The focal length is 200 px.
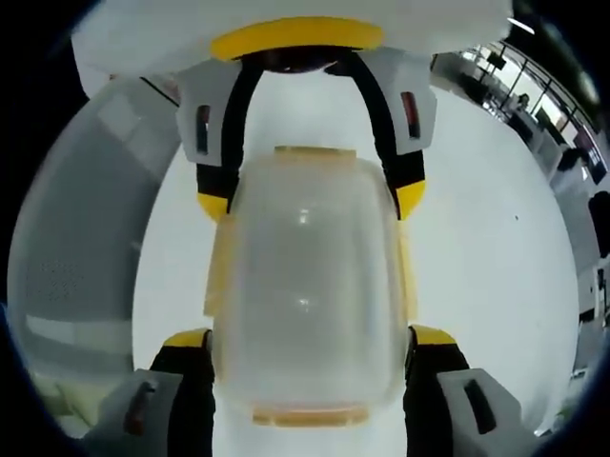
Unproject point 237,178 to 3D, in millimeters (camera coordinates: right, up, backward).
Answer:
(-43, 34, -114)

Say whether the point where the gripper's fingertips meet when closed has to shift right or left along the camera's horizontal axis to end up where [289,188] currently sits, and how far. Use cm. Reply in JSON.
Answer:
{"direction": "left", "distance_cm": 2.8}

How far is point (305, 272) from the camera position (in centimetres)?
14.6

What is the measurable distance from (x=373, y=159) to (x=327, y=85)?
0.233 meters

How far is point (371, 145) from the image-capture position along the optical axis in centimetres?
25.2

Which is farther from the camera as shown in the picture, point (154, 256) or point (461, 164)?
point (461, 164)

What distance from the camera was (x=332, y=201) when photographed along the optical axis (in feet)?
0.547

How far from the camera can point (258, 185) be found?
0.170 meters

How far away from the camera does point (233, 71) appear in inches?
2.23

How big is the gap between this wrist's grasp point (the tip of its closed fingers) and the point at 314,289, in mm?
22

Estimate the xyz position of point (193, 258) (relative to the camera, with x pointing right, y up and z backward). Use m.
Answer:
(-0.114, -0.024, -0.178)

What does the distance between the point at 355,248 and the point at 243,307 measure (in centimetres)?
9.5

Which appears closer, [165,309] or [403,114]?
[403,114]

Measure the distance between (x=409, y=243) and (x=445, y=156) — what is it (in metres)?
0.197

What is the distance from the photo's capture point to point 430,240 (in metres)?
0.196

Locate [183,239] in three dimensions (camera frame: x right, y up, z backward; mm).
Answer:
(-133, -5, -186)

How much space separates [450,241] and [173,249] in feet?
1.024

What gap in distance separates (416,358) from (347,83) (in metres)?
0.475

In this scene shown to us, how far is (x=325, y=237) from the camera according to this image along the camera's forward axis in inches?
6.15

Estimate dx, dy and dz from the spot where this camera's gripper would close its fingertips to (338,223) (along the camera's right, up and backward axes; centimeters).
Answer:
(1.3, 6.4, -3.3)

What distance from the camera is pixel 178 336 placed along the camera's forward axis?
0.078 metres

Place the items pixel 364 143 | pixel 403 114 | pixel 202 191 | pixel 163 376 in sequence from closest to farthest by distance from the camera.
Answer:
pixel 163 376
pixel 403 114
pixel 202 191
pixel 364 143

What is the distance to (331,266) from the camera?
0.148m

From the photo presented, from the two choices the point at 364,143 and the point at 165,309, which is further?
the point at 364,143

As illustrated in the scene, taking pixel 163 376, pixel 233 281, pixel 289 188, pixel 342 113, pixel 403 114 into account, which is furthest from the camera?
pixel 342 113

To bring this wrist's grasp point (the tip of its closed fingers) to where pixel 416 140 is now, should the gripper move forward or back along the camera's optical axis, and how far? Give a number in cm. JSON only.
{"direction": "back", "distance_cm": 4.6}

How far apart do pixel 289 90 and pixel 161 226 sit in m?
0.321
